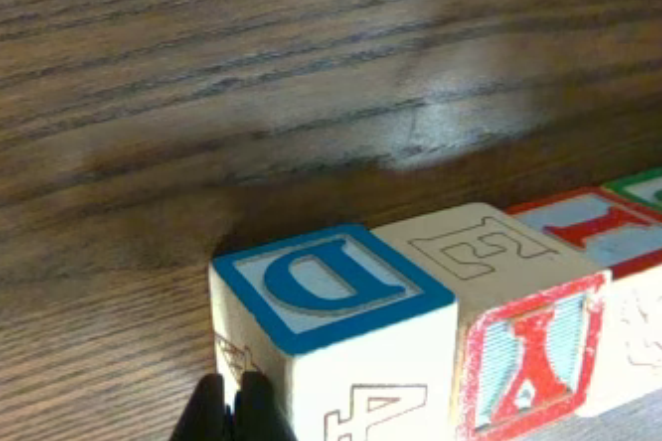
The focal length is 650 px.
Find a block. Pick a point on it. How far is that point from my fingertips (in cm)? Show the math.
Where the fingertips would meet: at (231, 408), depth ~ 9.5 cm
Block: at (525, 285), depth ~ 10.3 cm
Forward = object depth - fingertip depth = 10.3 - 9.5 = 0.8 cm
Right of the fingertips ~ 4.7 cm
Down from the fingertips ~ -1.7 cm
Straight-line distance = sqrt(forward**2 + right**2 + down**2) = sqrt(0.8**2 + 4.7**2 + (-1.7)**2) = 5.1 cm
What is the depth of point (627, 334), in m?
0.12
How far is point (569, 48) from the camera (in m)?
0.13
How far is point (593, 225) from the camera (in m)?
0.13
